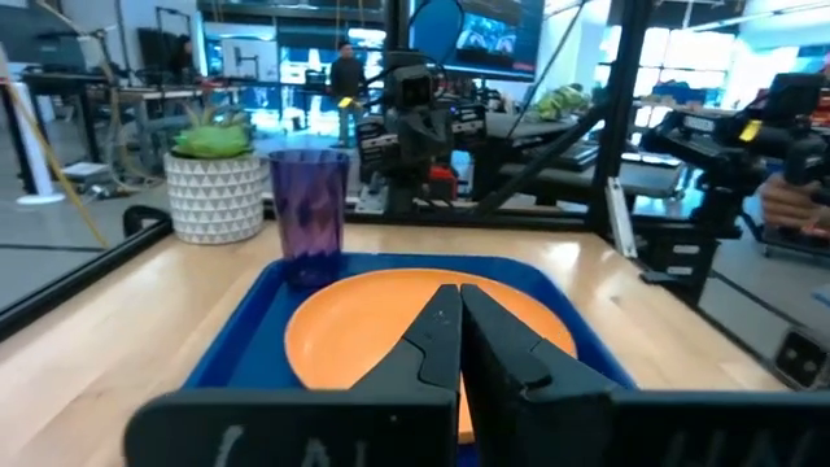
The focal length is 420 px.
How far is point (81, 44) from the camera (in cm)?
367.1
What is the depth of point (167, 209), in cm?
66.8
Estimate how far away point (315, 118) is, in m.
4.446
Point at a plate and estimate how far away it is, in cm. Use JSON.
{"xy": [350, 323], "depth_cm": 43.3}
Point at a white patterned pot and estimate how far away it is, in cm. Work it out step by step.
Position in the image: (214, 187)
Opposite edges: (215, 161), (215, 243)
Size in the image = 243 − 161 = 82 px
True size ≈ 12.4 cm
Distance from the camera = focal length × true size ÷ size in the image = 420 × 12.4 ÷ 82 = 63.5 cm
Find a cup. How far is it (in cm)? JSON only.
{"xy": [309, 170], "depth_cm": 45.3}
